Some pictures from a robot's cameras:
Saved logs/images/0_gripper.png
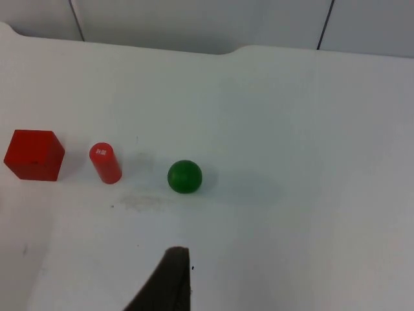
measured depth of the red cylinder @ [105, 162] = 480 mm.
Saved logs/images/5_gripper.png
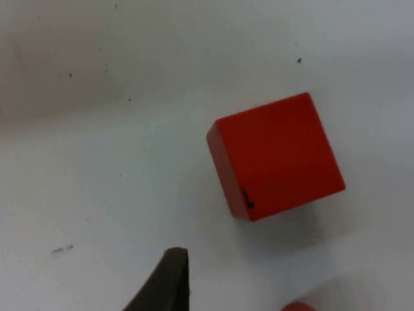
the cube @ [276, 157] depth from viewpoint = 185 mm.
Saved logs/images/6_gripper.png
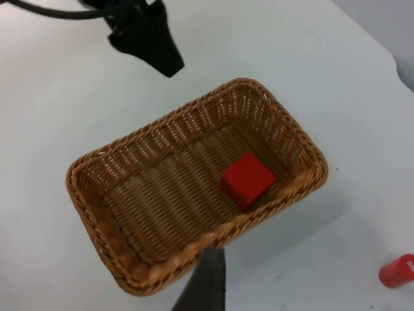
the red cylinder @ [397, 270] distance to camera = 450 mm.
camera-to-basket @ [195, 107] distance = 538 mm.
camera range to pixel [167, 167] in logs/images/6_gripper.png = 555 mm.
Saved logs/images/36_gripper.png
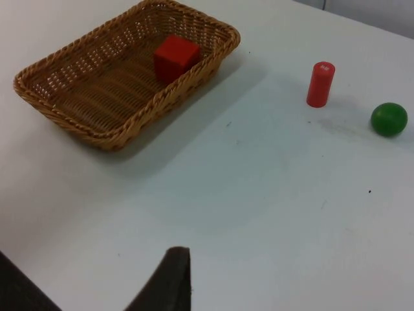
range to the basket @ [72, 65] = 583 mm.
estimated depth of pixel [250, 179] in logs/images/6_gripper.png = 488 mm.
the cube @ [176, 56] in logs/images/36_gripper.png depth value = 557 mm.
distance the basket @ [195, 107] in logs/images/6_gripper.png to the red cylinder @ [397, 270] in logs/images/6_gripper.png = 318 mm.
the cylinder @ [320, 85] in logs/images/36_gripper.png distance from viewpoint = 546 mm.
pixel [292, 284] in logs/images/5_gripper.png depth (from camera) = 232 mm.
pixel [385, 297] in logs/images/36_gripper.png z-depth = 393 mm.
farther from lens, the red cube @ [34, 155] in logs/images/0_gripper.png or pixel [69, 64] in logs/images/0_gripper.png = Pixel [69, 64] in logs/images/0_gripper.png.
